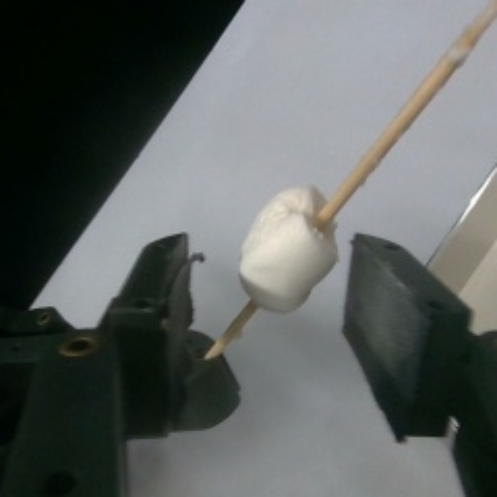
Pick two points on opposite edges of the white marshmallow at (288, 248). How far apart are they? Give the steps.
Real size ≈ 1.8 cm
Endpoints: (249, 295), (313, 219)
Size in pixels = sqrt((313 - 249)^2 + (295 - 219)^2) = 99 px
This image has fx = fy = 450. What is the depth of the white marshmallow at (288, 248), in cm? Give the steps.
Distance from the camera = focal length * real size / size in pixels = 450 * 1.8 / 99 = 8.2 cm
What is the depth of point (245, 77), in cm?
37.1
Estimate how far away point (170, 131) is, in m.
0.422
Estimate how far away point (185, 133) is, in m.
0.399
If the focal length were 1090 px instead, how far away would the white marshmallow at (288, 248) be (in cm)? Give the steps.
Distance from the camera = focal length * real size / size in pixels = 1090 * 1.8 / 99 = 19.8 cm
